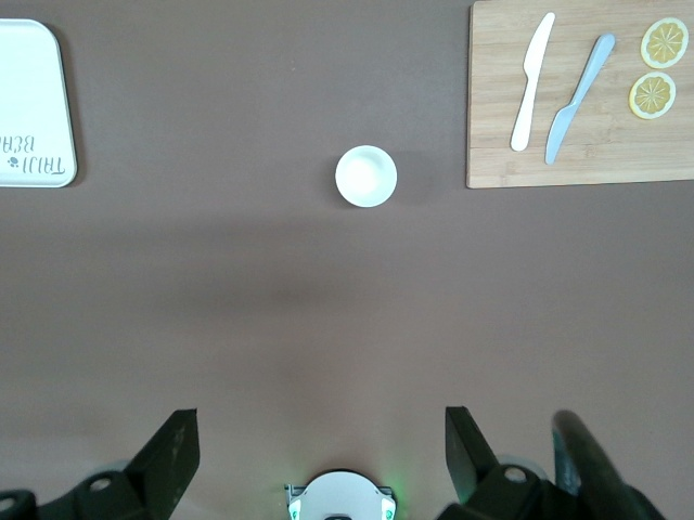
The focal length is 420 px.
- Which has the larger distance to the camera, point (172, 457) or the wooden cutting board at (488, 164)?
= wooden cutting board at (488, 164)
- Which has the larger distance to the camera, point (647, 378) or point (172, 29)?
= point (647, 378)
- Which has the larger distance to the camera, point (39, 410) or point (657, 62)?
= point (39, 410)
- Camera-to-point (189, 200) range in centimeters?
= 62.0
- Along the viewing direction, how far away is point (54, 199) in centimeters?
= 62.5
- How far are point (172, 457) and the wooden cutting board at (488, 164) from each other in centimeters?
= 56.0
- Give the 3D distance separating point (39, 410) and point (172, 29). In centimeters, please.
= 65.9
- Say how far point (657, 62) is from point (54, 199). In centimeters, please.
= 87.1
